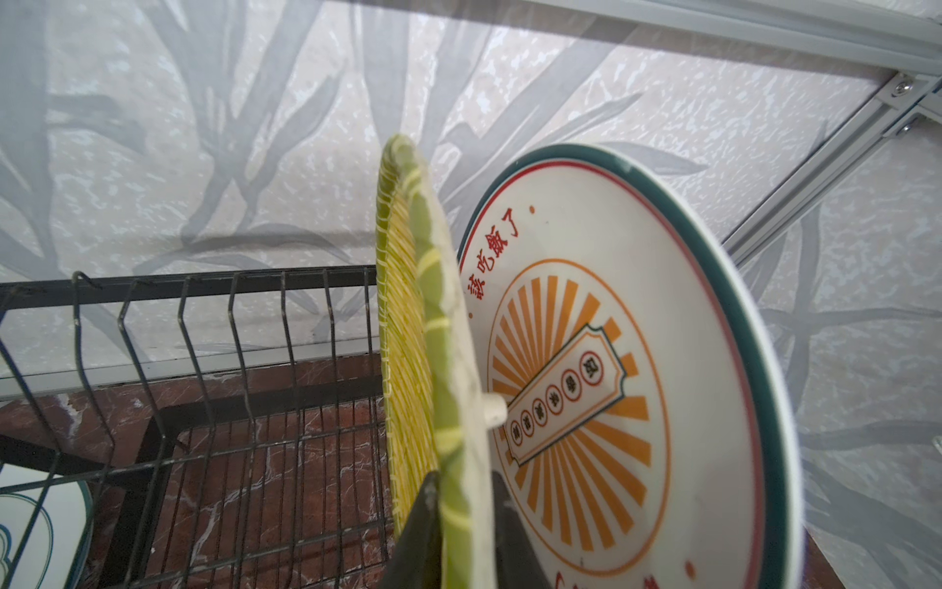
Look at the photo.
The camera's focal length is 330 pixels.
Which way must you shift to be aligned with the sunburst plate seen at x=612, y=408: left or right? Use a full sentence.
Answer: With the gripper as reference, the sunburst plate seen at x=612, y=408 sits to the right.
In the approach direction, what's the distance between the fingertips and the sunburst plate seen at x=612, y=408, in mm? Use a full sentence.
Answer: Measured along the approach axis, the fingertips are short of the sunburst plate seen at x=612, y=408 by 19 millimeters.
